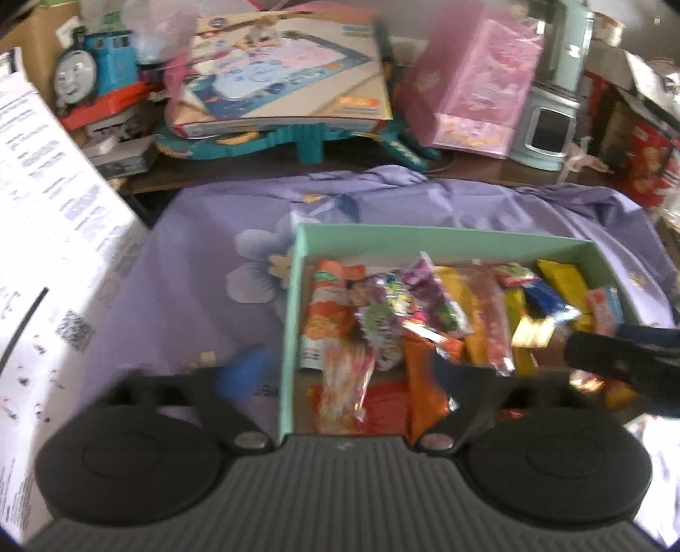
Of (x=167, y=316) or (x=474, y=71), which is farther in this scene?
(x=474, y=71)

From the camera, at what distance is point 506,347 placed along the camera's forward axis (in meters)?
0.244

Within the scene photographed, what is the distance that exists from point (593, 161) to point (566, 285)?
1.983 feet

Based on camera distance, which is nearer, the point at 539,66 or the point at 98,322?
the point at 98,322

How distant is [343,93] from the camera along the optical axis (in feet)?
1.365

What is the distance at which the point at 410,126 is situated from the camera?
0.507m

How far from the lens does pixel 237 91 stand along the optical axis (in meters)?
0.386

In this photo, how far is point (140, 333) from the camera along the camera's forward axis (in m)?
0.271

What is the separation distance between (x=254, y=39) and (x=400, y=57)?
0.304 meters

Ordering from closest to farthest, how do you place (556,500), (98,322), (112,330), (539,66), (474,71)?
(556,500)
(112,330)
(98,322)
(474,71)
(539,66)

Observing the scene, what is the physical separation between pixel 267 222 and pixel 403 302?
0.204 m

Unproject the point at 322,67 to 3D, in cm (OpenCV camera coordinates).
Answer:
(-3.1, -31.5, 40.9)

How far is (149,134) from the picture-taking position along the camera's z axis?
1.810ft

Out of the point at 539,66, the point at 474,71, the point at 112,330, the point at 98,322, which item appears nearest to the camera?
the point at 112,330

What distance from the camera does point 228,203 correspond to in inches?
15.85

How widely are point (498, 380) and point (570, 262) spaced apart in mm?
377

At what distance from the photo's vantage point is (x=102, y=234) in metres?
0.384

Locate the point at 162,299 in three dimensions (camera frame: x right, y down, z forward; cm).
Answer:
(-19.4, 2.8, 30.1)

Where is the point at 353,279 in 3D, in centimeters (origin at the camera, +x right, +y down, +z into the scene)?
(1.0, 0.5, 31.2)

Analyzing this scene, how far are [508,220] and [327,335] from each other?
0.341m

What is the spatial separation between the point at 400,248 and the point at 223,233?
213 mm

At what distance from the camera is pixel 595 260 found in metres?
0.322

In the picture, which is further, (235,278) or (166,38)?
(166,38)
